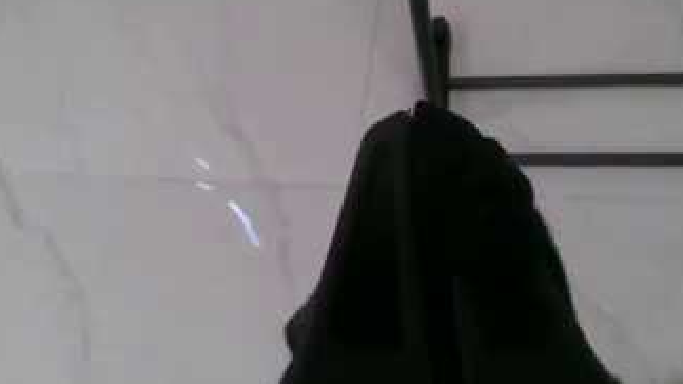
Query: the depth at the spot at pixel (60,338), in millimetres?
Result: approximately 1032 millimetres
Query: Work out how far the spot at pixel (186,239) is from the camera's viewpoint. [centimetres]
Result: approximately 107.6 centimetres
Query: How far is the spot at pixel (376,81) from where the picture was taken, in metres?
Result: approximately 1.149 metres
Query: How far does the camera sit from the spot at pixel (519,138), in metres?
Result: approximately 1.050 metres
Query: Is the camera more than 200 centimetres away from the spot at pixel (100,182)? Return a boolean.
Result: false
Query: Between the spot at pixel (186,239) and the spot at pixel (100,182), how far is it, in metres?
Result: approximately 0.202 metres
